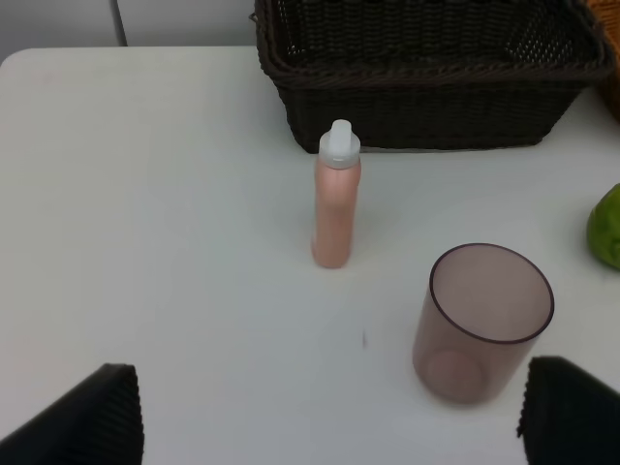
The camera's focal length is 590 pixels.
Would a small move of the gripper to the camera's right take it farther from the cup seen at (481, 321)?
no

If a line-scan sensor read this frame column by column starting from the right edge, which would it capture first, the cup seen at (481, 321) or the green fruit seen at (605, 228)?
the green fruit

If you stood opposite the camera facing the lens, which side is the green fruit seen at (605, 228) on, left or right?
left

